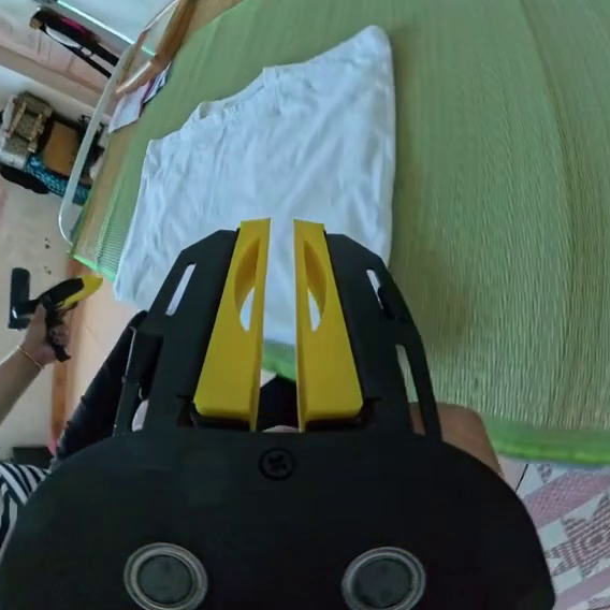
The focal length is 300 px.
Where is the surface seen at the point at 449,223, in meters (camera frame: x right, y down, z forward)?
(0.163, -0.083, 0.309)

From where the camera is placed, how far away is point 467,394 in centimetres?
28.3

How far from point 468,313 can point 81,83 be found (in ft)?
10.014

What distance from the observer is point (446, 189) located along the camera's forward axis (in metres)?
0.310

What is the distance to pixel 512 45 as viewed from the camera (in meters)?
0.242

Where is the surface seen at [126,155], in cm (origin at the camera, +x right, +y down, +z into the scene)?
(-70.1, -55.1, 94.0)

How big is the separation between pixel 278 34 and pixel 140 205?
1.940 feet

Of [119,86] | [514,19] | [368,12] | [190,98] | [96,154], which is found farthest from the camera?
[96,154]

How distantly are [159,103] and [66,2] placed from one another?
1070 millimetres

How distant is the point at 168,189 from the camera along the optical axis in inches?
26.09

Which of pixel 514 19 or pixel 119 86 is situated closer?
pixel 514 19

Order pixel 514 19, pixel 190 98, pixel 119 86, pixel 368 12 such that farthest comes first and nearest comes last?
pixel 119 86 > pixel 190 98 > pixel 368 12 > pixel 514 19

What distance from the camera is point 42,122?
1.724 m

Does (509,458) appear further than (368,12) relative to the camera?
No

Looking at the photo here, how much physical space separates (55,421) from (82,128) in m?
3.698

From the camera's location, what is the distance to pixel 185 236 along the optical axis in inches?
22.87

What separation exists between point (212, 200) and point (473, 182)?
0.465 metres

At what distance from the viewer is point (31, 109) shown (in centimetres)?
157.9

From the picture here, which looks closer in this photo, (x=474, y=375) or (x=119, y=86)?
(x=474, y=375)

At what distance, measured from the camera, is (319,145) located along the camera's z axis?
0.403m

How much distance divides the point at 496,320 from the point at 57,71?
122.34 inches

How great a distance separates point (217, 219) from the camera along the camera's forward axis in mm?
531

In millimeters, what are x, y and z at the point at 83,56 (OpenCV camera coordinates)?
(-1310, -1369, 1037)
